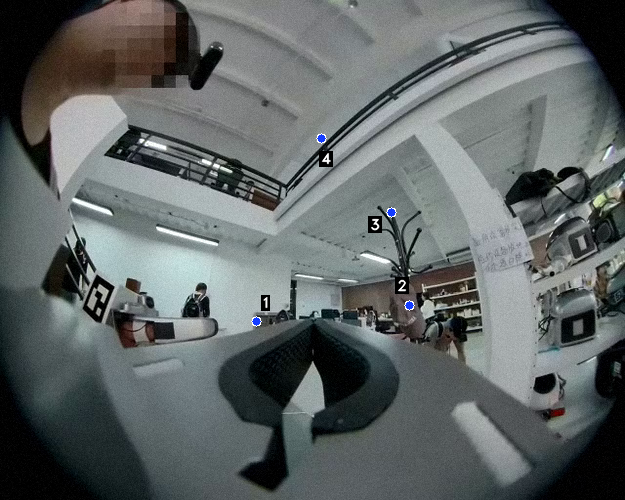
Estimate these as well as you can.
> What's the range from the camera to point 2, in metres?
About 0.55 m.
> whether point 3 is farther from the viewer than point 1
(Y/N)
N.
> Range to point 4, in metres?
About 3.00 m.
